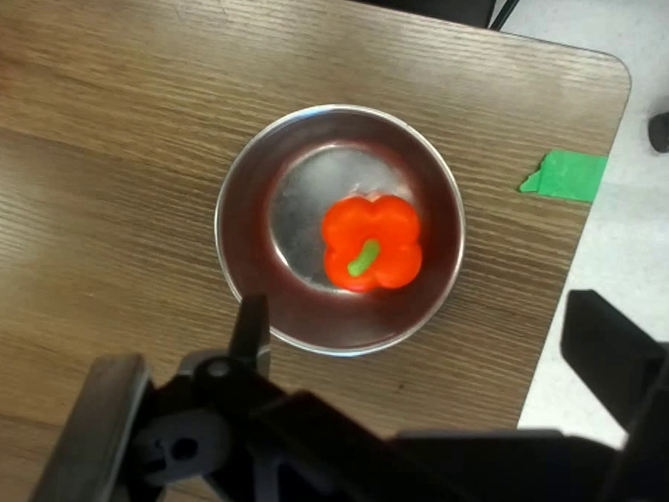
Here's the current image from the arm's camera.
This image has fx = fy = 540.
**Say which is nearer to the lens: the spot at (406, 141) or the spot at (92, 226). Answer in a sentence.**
Comparing the spot at (406, 141) and the spot at (92, 226), the smaller distance from the camera belongs to the spot at (406, 141).

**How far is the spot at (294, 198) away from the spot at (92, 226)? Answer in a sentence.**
Going straight from the spot at (294, 198) to the spot at (92, 226) covers 4.8 inches.

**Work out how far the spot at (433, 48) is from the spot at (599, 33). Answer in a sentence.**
Measured in 3D, the distance from the spot at (433, 48) to the spot at (599, 33) is 34.6 inches.

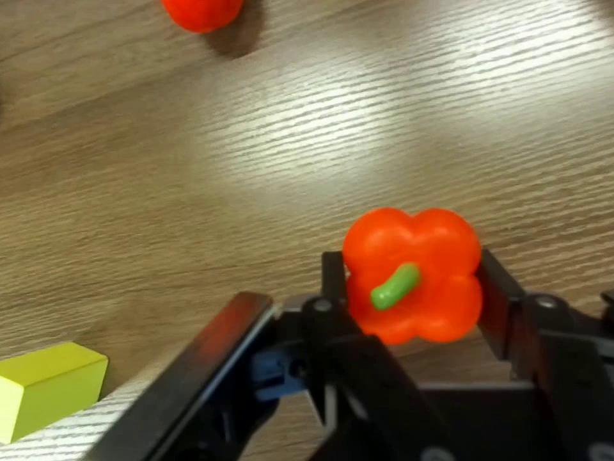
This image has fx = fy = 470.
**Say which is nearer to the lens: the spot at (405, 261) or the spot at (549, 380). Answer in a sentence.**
Comparing the spot at (405, 261) and the spot at (549, 380), the smaller distance from the camera belongs to the spot at (549, 380).

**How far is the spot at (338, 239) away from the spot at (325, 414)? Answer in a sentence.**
Going straight from the spot at (338, 239) to the spot at (325, 414) covers 5.3 inches.

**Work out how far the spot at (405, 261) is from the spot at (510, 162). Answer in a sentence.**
Measured in 3D, the distance from the spot at (405, 261) to the spot at (510, 162) is 4.0 inches.

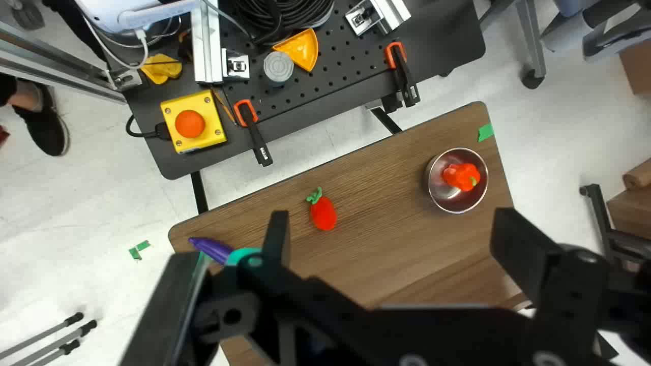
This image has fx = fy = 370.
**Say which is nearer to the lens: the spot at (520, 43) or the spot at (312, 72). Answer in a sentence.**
Comparing the spot at (520, 43) and the spot at (312, 72), the smaller distance from the camera belongs to the spot at (312, 72).

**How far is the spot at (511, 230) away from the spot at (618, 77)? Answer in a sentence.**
Going straight from the spot at (511, 230) to the spot at (618, 77) covers 81.2 inches.

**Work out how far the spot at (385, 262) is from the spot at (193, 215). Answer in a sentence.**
Measured in 3D, the distance from the spot at (385, 262) to the spot at (193, 215) is 35.7 inches.

